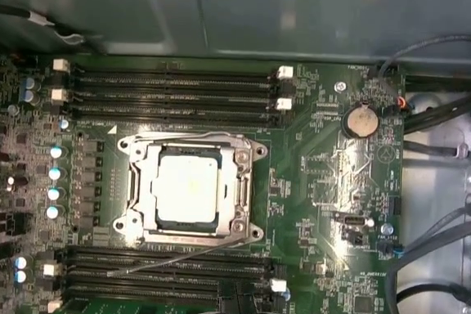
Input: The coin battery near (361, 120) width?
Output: 2.4 centimeters.
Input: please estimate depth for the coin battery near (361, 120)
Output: 21.3 centimeters.
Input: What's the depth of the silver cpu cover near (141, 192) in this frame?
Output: 21.8 centimeters.
